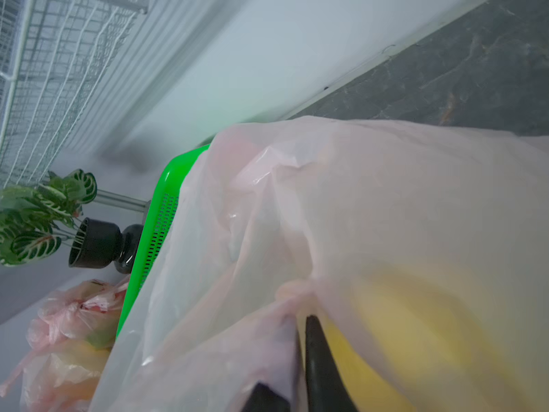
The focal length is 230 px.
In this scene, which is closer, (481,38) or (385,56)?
(481,38)

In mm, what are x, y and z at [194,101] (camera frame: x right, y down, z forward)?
(-145, -180, 439)

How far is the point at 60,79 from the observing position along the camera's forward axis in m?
0.222

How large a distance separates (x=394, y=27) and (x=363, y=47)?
0.143 feet

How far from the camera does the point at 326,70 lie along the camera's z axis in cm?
35.7

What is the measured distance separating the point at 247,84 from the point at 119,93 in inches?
9.21

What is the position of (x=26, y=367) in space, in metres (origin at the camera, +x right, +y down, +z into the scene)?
(-0.446, 0.273, 0.476)

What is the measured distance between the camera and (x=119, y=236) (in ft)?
1.682

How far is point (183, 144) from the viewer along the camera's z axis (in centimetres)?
55.6

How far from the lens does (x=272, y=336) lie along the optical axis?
0.086m

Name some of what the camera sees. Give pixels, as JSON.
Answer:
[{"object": "bananas", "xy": [422, 321]}, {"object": "bag", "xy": [412, 200]}]

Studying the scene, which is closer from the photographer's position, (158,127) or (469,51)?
(469,51)

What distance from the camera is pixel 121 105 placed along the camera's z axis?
1.527 feet

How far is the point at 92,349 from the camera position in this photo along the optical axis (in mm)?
493

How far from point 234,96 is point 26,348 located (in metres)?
0.755

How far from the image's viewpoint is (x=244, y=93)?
1.350ft

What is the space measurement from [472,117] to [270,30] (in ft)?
0.892

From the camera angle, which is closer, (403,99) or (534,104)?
(534,104)
